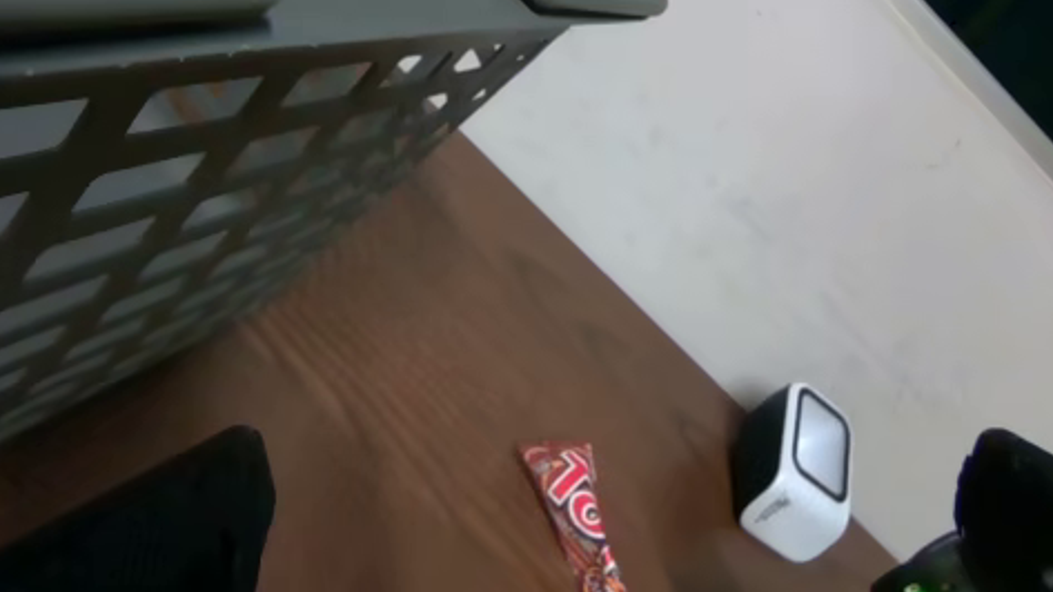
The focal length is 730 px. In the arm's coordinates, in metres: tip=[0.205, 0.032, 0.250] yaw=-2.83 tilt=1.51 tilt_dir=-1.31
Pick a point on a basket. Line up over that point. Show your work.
Basket: at (87, 243)
Going straight down, the gripper lands: below the image
Offset right in the image ≈ -0.076 m
Offset up in the image ≈ 0.060 m
Image right, in the arm's axes = (cos(yaw), sin(yaw)) = (cos(-2.83), sin(-2.83)) = (-0.952, -0.307)
Image up, in the arm's axes = (-sin(yaw), cos(yaw)) = (0.307, -0.952)
Move = offset right × image right + offset up × image up = -0.076 × (-0.952, -0.307) + 0.060 × (0.307, -0.952) = (0.091, -0.034) m
New position = tip + move = (0.205, 0.032) + (0.091, -0.034) = (0.296, -0.002) m
Length of the move = √(0.091² + (-0.034)²) = 0.097 m
Lined up before moving (within 0.02 m)? 0.097 ≥ 0.02, so no
